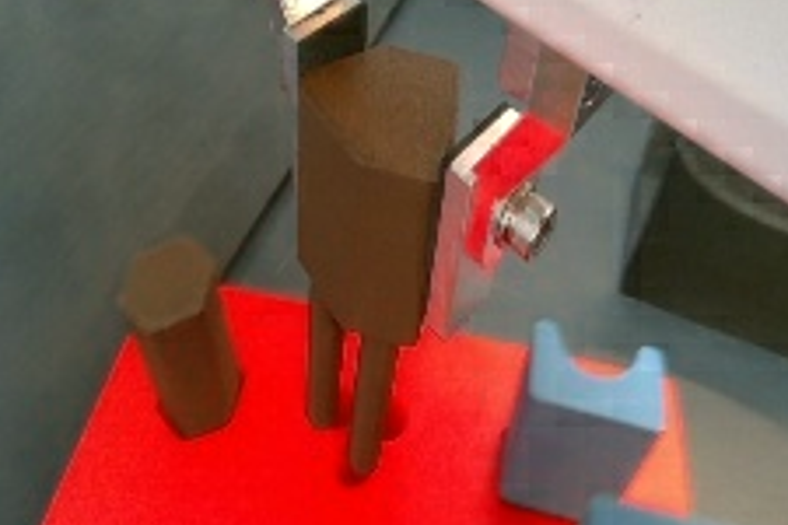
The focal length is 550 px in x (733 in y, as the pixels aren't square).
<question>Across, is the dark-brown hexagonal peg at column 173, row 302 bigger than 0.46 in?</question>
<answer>Yes.</answer>
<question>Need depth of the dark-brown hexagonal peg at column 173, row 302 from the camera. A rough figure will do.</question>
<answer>The estimated depth of the dark-brown hexagonal peg at column 173, row 302 from the camera is 18 cm.</answer>
